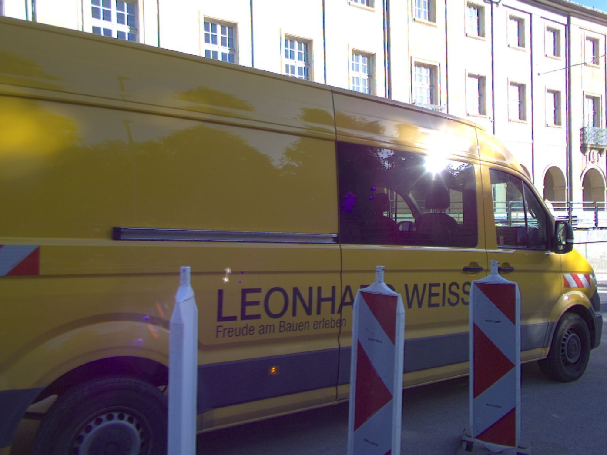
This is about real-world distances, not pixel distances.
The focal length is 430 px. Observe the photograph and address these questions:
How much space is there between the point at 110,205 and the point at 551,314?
418cm

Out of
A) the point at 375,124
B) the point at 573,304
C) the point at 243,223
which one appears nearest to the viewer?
the point at 243,223

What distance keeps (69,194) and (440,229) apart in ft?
8.22

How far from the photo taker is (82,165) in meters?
2.22

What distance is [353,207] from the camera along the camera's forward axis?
295cm

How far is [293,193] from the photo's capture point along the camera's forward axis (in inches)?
112

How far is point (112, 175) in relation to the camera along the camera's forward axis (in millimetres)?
2285

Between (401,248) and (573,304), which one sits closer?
(401,248)

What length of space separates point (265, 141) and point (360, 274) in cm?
112

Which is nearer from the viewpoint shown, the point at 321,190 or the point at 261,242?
the point at 261,242

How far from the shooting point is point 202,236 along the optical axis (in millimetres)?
2492

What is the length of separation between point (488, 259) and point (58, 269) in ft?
9.35

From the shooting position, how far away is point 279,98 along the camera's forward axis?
2865mm

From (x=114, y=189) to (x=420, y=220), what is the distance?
2227 mm

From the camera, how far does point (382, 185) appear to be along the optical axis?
3.17m

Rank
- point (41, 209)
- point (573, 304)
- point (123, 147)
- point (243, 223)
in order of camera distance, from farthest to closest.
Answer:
point (573, 304), point (243, 223), point (123, 147), point (41, 209)

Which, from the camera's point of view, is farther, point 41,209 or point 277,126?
point 277,126

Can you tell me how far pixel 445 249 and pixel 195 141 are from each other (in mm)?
2167

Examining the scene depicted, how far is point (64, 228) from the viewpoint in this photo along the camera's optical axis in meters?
2.15

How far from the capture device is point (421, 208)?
11.4 feet

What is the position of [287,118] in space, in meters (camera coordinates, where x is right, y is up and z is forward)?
(-0.10, 0.70, 2.87)

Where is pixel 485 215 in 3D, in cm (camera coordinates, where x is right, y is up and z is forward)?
(158, 10, 372)

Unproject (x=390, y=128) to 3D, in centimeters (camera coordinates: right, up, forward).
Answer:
(68, 74, 335)
